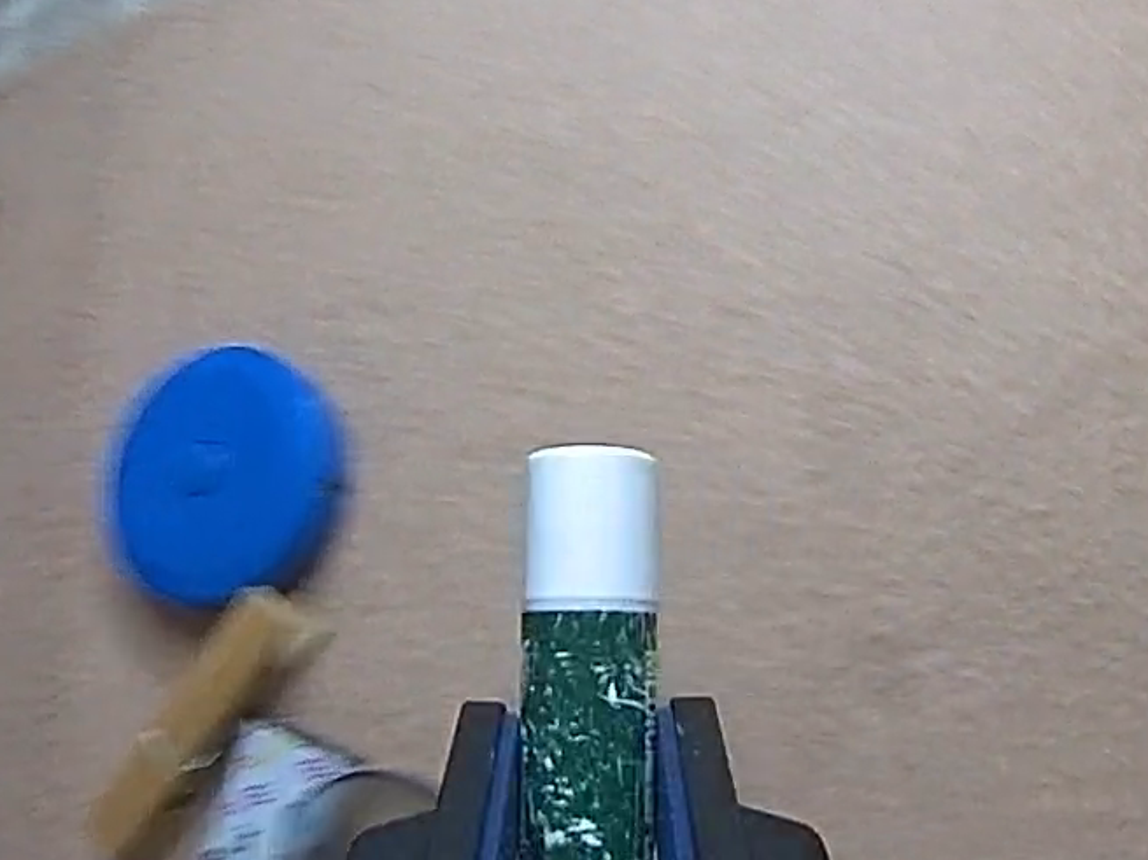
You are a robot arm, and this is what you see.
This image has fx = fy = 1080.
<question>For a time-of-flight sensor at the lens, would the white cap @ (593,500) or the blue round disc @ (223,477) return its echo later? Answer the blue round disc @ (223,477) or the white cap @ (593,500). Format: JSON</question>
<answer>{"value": "the blue round disc"}</answer>
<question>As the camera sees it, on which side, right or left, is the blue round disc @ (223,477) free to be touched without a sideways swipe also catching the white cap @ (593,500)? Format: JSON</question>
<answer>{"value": "left"}</answer>
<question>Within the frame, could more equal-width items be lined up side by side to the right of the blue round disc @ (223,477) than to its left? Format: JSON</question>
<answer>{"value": "yes"}</answer>
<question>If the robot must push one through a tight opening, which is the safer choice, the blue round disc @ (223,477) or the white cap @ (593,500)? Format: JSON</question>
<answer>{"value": "the white cap"}</answer>
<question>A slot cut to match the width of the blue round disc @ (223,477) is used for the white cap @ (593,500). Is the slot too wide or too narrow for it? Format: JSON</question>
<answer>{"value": "too wide"}</answer>
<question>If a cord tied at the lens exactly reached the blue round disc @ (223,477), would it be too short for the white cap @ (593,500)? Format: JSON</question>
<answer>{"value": "no"}</answer>
